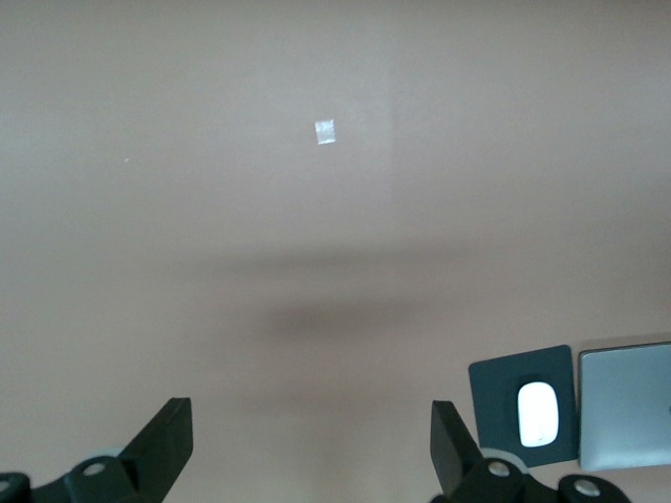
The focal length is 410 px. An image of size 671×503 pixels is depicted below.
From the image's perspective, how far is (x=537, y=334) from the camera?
2.038ft

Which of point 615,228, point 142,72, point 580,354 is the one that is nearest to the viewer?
point 142,72

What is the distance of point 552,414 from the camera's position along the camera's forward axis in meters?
0.636

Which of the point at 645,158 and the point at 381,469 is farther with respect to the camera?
the point at 381,469

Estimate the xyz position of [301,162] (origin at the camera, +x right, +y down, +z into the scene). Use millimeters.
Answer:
(-52, -131, 570)

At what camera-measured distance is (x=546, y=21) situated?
1.748ft

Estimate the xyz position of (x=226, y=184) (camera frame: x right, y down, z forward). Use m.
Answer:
(-0.158, -0.101, 0.575)

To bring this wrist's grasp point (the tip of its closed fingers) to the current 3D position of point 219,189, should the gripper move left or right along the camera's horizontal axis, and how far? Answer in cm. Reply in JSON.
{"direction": "left", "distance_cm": 15.9}

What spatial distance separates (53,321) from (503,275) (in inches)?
26.80

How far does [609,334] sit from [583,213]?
0.198m

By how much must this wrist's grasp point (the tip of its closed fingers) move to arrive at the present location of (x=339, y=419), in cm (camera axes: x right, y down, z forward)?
(1.1, 19.8, 48.1)

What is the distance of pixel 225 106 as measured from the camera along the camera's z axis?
21.78 inches

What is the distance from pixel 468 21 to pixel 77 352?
0.740 meters

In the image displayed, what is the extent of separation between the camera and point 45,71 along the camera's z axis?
54.1 cm

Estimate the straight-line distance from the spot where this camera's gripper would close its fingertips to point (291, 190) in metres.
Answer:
0.445

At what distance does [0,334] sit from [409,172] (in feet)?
2.168

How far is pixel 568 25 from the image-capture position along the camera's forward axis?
534 millimetres

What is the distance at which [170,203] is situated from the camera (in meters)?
0.579

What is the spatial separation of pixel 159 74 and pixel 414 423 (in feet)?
2.091

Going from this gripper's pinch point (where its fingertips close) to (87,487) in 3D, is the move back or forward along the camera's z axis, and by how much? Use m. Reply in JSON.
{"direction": "back", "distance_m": 0.066}

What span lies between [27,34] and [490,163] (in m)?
0.643

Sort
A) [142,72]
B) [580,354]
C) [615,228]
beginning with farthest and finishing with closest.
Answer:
[580,354] → [615,228] → [142,72]

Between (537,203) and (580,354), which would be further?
(580,354)

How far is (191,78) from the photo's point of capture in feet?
1.787

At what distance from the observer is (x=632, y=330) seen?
0.620 metres

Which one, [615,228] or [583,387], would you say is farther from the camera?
[583,387]

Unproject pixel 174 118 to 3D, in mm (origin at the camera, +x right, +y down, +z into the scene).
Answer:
(-226, -189, 556)
